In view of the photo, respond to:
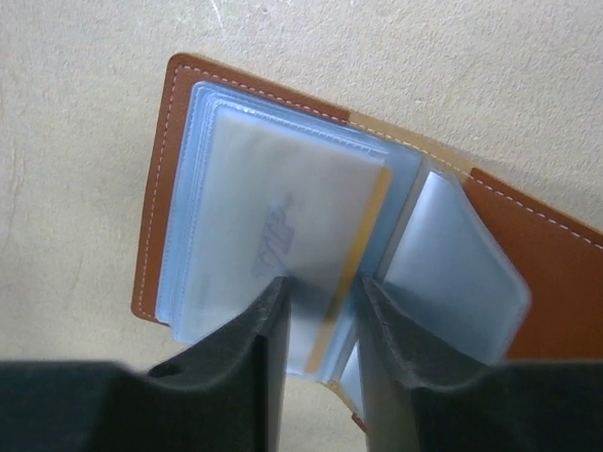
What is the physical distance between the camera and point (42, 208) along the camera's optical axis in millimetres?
180

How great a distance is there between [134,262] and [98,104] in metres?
0.061

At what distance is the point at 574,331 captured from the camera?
0.479ft

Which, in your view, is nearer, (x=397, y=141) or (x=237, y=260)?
(x=397, y=141)

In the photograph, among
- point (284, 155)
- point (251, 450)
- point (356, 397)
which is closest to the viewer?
point (251, 450)

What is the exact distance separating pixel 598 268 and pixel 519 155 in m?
0.046

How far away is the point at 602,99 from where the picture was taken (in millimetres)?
119

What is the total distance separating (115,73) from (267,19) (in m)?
0.055

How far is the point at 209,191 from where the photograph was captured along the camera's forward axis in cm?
15.5

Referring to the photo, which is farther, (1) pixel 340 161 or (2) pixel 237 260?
(2) pixel 237 260

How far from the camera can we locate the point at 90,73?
0.504 feet

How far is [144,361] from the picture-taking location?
0.200 m

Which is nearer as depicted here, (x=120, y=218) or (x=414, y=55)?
(x=414, y=55)

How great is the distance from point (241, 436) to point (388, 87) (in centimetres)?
10.5

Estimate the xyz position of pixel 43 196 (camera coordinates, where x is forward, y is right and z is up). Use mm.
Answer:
(178, -100, 11)

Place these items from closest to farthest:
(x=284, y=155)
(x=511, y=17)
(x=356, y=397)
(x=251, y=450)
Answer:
(x=251, y=450)
(x=511, y=17)
(x=284, y=155)
(x=356, y=397)

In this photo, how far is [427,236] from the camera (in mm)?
139

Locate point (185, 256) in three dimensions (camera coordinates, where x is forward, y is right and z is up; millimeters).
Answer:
(168, -43, -12)

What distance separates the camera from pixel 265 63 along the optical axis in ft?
0.454

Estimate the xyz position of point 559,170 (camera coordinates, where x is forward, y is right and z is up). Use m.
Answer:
(0.129, 0.077, 0.017)

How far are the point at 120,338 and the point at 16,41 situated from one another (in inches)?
4.72

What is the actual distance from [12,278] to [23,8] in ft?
0.363

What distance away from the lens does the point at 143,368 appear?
20.1cm
